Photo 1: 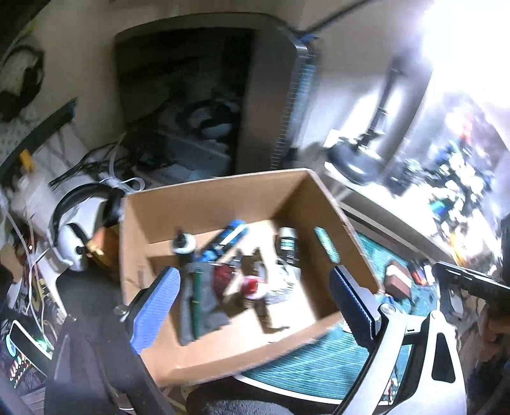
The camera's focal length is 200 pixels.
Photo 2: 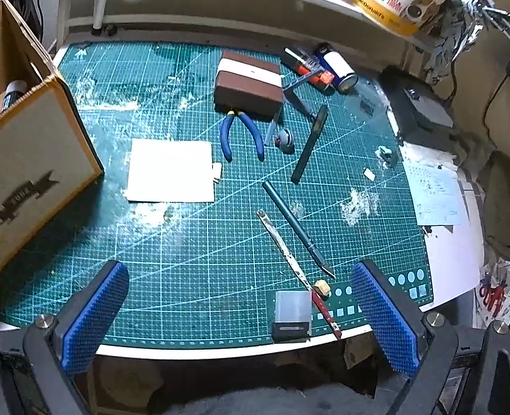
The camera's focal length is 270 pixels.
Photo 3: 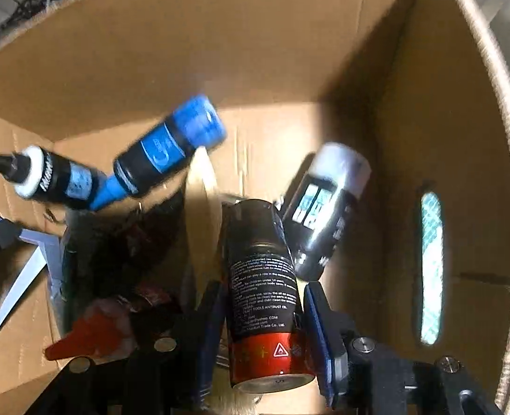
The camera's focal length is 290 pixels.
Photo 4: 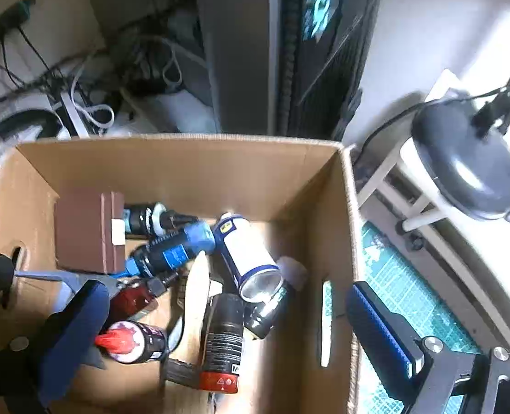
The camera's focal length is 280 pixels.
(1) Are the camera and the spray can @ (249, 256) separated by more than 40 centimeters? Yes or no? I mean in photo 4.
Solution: no
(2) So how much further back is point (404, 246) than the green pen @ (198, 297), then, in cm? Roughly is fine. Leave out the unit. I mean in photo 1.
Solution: 22
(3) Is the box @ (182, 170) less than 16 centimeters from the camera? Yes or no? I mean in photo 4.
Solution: no
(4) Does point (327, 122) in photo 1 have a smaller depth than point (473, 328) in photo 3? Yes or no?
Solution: no
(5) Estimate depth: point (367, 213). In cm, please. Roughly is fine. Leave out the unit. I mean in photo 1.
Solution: 51
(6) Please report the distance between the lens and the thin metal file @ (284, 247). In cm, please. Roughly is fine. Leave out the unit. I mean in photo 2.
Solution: 30
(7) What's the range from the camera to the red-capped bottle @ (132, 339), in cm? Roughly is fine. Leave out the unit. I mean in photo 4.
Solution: 19
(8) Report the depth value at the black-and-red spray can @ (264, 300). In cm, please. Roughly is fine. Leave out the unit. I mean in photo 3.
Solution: 10
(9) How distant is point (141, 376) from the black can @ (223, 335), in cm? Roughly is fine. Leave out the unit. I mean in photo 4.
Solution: 13
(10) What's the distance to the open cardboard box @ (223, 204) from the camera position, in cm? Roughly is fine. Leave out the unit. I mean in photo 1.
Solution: 36
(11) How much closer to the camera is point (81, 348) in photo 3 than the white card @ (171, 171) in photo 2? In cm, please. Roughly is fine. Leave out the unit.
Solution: 18
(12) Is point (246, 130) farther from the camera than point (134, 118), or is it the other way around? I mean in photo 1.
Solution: point (134, 118)
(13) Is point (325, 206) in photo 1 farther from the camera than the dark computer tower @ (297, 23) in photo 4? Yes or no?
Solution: yes
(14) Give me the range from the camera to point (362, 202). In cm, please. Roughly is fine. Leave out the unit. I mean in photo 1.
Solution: 50
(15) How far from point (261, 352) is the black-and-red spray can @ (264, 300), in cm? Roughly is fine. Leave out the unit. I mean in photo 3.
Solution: 2
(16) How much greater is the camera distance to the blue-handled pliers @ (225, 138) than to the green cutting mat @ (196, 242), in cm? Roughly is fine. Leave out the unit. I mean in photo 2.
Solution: 4
